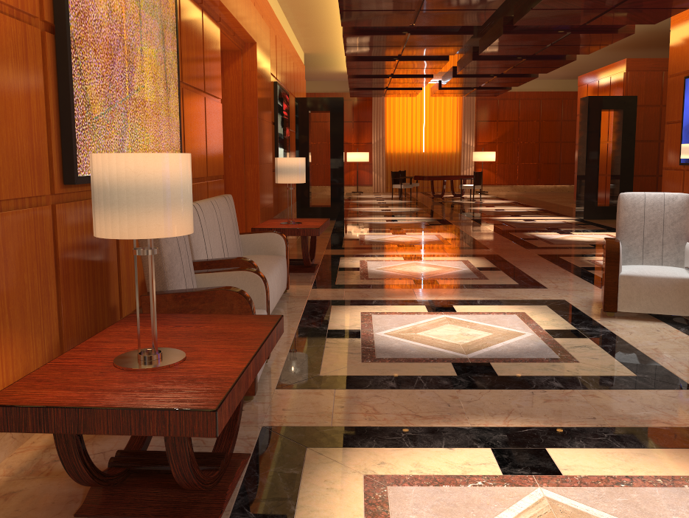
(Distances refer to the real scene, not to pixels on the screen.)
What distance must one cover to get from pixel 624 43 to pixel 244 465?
1717 centimetres

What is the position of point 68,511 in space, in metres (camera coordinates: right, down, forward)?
(-0.99, 0.90, 2.37)

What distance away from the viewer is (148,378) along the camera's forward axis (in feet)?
7.09

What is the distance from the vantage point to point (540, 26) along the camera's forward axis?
1053cm

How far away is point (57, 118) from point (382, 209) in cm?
1355

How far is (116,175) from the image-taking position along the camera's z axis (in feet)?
6.89

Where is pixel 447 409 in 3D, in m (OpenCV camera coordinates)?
(0.52, 0.76, 3.29)

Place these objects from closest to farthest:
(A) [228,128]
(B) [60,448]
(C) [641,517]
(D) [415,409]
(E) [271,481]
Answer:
(B) [60,448]
(C) [641,517]
(E) [271,481]
(D) [415,409]
(A) [228,128]

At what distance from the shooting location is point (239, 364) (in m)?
2.31

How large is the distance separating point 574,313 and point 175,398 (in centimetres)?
409

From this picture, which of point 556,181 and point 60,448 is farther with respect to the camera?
point 556,181

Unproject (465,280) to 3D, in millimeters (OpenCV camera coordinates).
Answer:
(1257, 218, 6791)

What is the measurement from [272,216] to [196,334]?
7.23 m

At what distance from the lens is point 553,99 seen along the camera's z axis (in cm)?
2428

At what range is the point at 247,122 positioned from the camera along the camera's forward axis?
27.8ft

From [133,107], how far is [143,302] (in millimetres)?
1404

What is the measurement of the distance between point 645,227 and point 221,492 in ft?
14.1

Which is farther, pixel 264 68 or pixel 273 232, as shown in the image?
pixel 264 68

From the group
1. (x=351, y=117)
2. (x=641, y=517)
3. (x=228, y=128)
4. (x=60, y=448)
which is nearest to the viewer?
(x=60, y=448)

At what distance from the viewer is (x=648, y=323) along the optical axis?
16.3 ft

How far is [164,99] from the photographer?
15.4ft

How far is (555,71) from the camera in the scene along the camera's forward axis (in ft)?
72.3

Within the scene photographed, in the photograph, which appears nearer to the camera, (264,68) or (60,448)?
(60,448)
